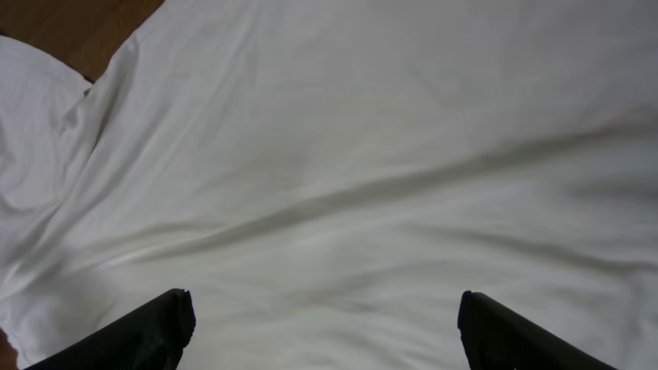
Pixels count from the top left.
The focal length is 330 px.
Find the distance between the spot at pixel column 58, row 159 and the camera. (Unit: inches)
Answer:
Around 12.4 inches
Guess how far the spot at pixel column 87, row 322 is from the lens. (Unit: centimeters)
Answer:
Around 33.9 centimeters
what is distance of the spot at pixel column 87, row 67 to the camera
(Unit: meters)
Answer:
Around 0.282 meters
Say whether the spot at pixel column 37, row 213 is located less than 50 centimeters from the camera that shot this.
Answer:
Yes
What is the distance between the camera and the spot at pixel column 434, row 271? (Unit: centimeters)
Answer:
Around 20.0 centimeters
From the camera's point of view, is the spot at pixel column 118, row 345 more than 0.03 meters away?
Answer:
Yes
